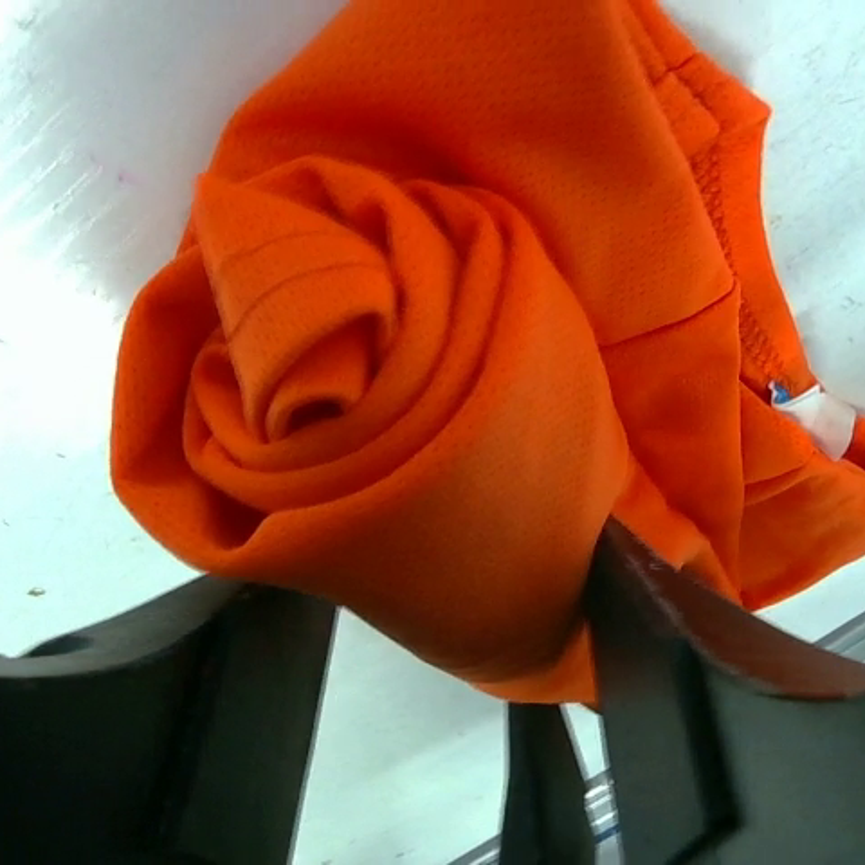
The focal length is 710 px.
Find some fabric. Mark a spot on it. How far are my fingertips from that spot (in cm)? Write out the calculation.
Where the fingertips would meet: at (463, 521), depth ~ 14.9 cm
Fabric: at (464, 319), depth ~ 9.7 cm
Forward = object depth - fingertip depth = 9.7 - 14.9 = -5.2 cm
Right of the fingertips ~ 0.2 cm
Down from the fingertips ~ -3.4 cm
Distance = sqrt(forward**2 + right**2 + down**2) = sqrt((-5.2)**2 + 0.2**2 + (-3.4)**2) = 6.2 cm
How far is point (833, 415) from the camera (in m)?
0.18
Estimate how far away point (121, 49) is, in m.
0.09
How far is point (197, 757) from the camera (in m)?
0.08
